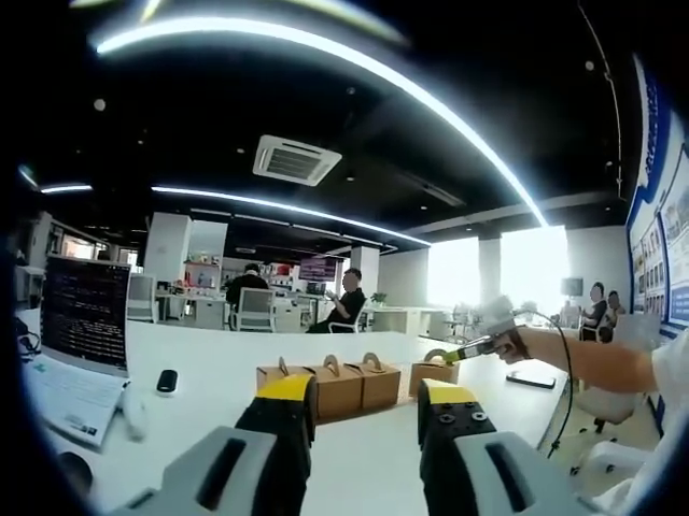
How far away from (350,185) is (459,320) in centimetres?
342.2

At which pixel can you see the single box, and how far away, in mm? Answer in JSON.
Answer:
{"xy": [433, 373], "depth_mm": 456}

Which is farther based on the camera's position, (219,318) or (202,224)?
(202,224)

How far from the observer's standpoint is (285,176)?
103.34 inches

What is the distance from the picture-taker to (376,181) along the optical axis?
331.6cm

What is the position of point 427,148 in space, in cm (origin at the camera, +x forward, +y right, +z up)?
(244.3, 83.2, 161.6)

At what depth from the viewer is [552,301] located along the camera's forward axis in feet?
10.220

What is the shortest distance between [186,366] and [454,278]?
204.02 inches

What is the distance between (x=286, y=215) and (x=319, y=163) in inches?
103.05

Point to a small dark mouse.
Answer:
(167, 378)

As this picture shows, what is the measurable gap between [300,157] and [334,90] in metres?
0.861

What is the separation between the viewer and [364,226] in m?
4.811

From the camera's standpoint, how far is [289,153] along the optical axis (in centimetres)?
211.6

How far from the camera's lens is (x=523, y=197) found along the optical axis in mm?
2451

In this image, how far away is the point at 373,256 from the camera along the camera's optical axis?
5.769m

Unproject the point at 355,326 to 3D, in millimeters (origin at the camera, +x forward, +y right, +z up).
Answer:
(2584, -67, -564)

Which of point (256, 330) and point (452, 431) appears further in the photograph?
point (256, 330)

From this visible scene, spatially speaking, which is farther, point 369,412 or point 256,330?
point 256,330

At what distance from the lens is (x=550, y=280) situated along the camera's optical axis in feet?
10.537
